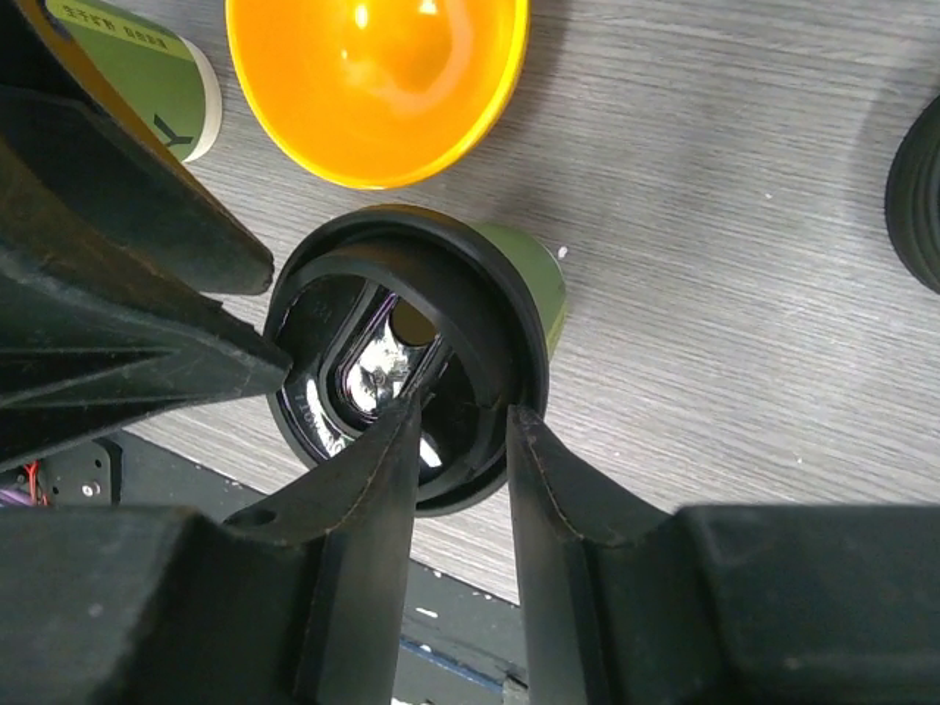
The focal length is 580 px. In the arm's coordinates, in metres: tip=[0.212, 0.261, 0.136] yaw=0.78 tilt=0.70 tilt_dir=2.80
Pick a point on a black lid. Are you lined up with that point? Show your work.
Black lid: pixel (387, 323)
Where the gripper would land if lowered straight down: (461, 421)
Offset right in the image ~ -0.021 m
Offset up in the image ~ 0.024 m
Image right, in the arm's axes = (cos(yaw), sin(yaw)) = (cos(0.78), sin(0.78)) = (0.711, 0.703)
Image up, in the arm's axes = (-sin(yaw), cos(yaw)) = (-0.703, 0.711)
Move = offset right * image right + offset up * image up = -0.021 * (0.711, 0.703) + 0.024 * (-0.703, 0.711) = (-0.032, 0.002) m
New position = tip + move = (0.212, 0.261) + (-0.032, 0.002) = (0.180, 0.263) m
Distance to move = sqrt((-0.032)**2 + 0.002**2) = 0.032 m
Lined up (within 0.02 m)? 0.032 >= 0.02, so no
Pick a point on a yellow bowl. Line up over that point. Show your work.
Yellow bowl: pixel (376, 91)
Where the gripper would land if lowered straight down: (461, 421)
Offset right in the image ~ -0.072 m
Offset up in the image ~ 0.098 m
Image right, in the arm's axes = (cos(yaw), sin(yaw)) = (cos(0.78), sin(0.78)) = (0.711, 0.703)
Image up, in the arm's axes = (-sin(yaw), cos(yaw)) = (-0.703, 0.711)
Move = offset right * image right + offset up * image up = -0.072 * (0.711, 0.703) + 0.098 * (-0.703, 0.711) = (-0.120, 0.019) m
New position = tip + move = (0.212, 0.261) + (-0.120, 0.019) = (0.092, 0.280) m
Distance to move = sqrt((-0.120)**2 + 0.019**2) = 0.121 m
Lined up before the move (within 0.02 m)? 0.121 >= 0.02, so no
